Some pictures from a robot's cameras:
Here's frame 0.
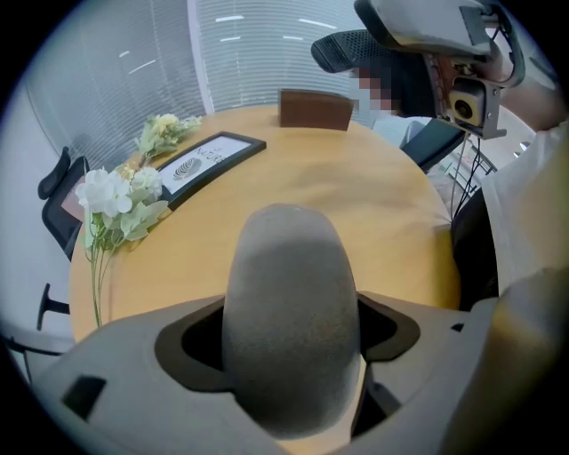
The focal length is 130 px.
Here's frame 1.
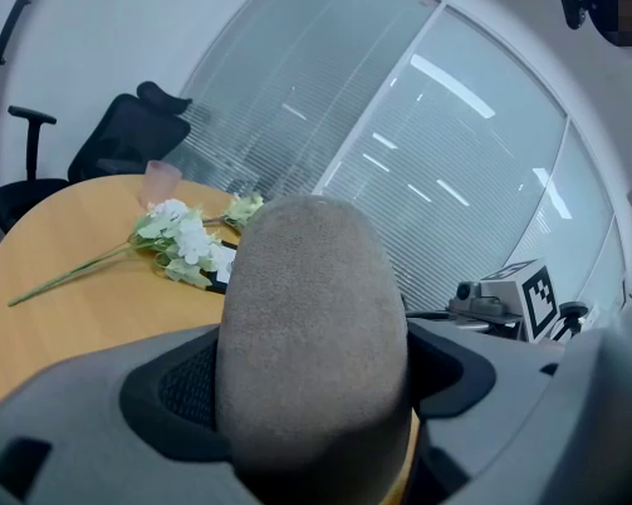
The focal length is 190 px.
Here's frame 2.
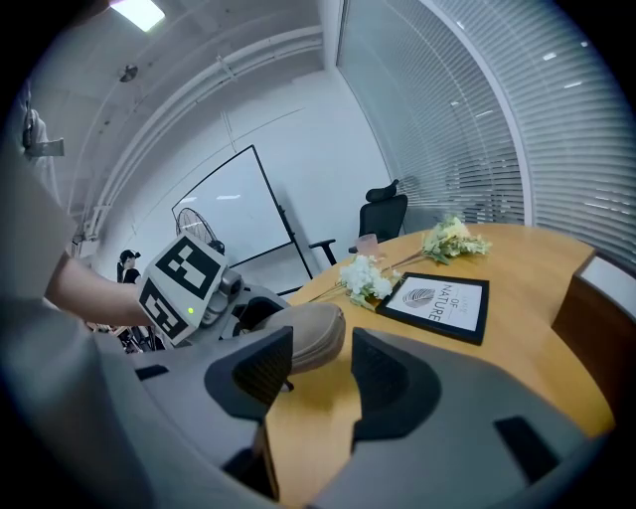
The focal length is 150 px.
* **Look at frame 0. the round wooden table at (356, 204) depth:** 17 cm
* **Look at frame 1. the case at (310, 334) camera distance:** 8 cm
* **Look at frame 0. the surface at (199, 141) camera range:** 25 cm
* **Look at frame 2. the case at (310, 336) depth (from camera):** 13 cm
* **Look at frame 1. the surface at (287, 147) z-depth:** 82 cm
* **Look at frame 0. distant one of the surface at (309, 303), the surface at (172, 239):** The surface at (172, 239)
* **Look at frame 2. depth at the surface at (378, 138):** 110 cm
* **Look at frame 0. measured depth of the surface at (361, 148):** 27 cm
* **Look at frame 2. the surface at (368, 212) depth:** 130 cm
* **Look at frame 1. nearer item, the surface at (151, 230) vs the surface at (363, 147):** The surface at (151, 230)
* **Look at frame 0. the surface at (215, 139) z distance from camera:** 26 cm
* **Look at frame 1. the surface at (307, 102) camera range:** 75 cm
